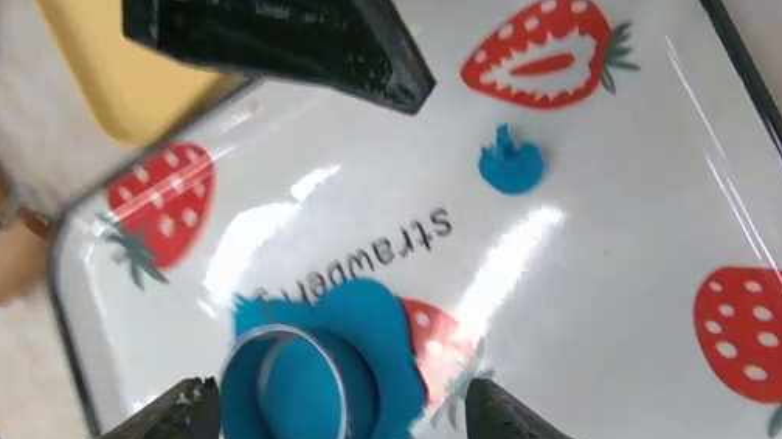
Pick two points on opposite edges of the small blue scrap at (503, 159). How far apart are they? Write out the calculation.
Real size ≈ 2.7 cm
Edge pixels: (485, 146), (537, 183)
Size in pixels = sqrt((537 - 485)^2 + (183 - 146)^2) = 64 px
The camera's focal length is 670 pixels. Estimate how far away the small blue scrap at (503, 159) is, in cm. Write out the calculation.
Depth = focal length * real size / size in pixels = 670 * 2.7 / 64 = 28.3 cm
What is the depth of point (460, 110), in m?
0.289
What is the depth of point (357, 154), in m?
0.312
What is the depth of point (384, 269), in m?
0.306
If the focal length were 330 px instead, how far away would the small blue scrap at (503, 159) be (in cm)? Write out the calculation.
Depth = focal length * real size / size in pixels = 330 * 2.7 / 64 = 13.9 cm
